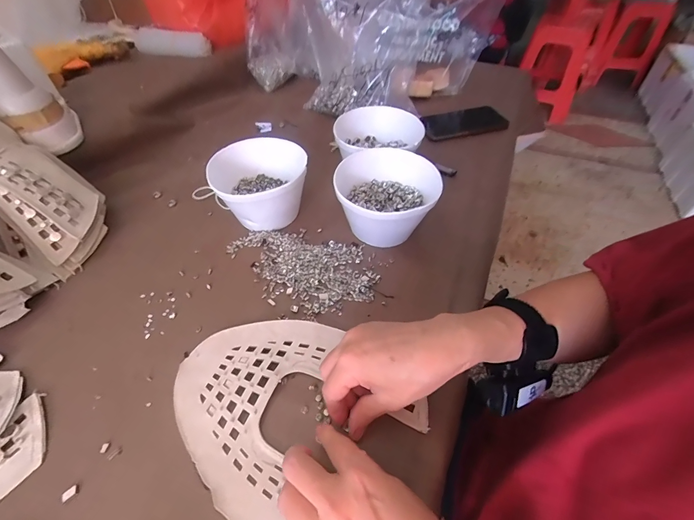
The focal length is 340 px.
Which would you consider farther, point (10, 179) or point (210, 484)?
point (10, 179)

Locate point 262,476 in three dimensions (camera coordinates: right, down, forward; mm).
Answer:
(-71, 182, 284)

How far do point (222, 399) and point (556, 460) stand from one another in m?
0.281

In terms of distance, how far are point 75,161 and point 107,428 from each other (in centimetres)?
38.2

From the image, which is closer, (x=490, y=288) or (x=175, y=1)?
(x=175, y=1)

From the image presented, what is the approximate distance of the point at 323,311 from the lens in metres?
0.385

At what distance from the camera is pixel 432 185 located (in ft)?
1.407

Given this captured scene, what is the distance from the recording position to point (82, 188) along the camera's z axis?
0.443m

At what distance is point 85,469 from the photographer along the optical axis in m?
0.287

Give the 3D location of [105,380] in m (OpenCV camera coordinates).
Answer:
(-0.241, 0.121, 0.337)

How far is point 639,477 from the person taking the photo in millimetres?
192

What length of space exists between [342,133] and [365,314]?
31.0cm

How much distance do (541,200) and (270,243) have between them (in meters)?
1.462

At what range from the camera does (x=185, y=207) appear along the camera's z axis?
505 millimetres

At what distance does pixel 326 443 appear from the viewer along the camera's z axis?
266 mm

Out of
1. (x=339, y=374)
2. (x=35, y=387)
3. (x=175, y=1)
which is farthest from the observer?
(x=175, y=1)

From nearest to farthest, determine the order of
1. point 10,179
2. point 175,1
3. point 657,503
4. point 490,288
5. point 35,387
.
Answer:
point 657,503 < point 35,387 < point 10,179 < point 175,1 < point 490,288

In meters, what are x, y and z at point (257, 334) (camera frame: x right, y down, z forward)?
(-0.096, 0.080, 0.359)

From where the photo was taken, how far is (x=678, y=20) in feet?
5.927

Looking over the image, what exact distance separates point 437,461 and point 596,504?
0.111 meters

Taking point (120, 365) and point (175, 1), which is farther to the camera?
point (175, 1)

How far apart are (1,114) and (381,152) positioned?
0.483 metres

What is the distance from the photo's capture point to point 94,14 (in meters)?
0.846
